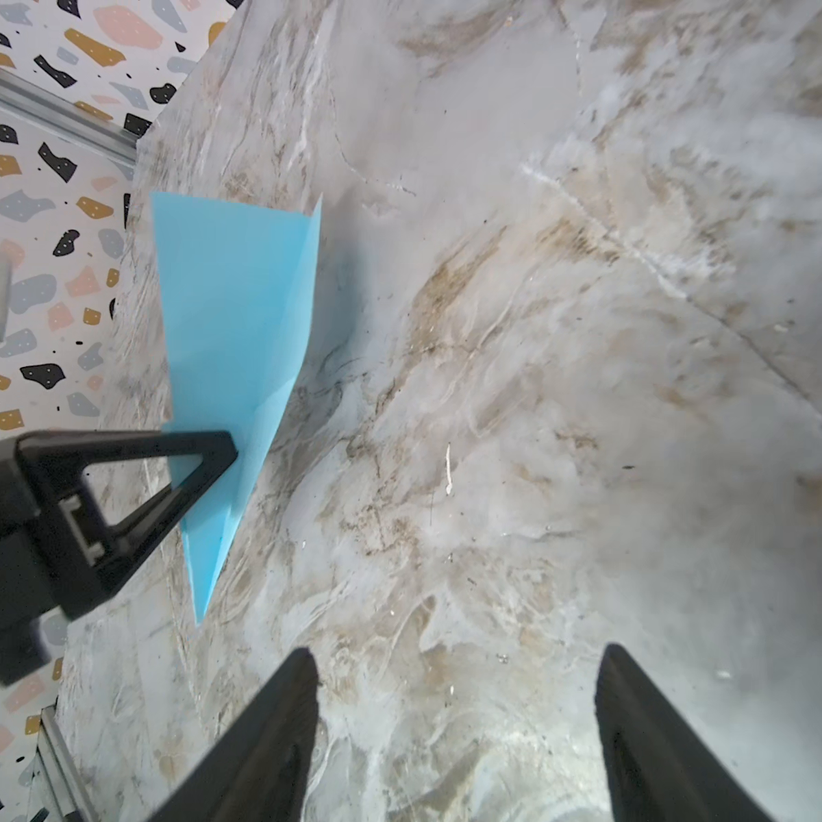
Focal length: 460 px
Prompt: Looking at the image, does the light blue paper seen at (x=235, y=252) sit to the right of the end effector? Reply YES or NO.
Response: NO.

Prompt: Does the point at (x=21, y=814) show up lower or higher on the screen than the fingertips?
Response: The point at (x=21, y=814) is lower in the image.

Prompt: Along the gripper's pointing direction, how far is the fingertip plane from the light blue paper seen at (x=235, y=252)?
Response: The fingertips would draw level with the light blue paper seen at (x=235, y=252) after a forward move of 16.8 centimetres.

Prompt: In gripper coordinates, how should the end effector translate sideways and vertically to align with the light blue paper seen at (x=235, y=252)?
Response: The sideways and vertical offset from the gripper's axis to the light blue paper seen at (x=235, y=252) is 10.3 centimetres left and 5.0 centimetres up.

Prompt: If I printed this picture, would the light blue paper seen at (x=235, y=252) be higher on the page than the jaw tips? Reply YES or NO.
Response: YES.

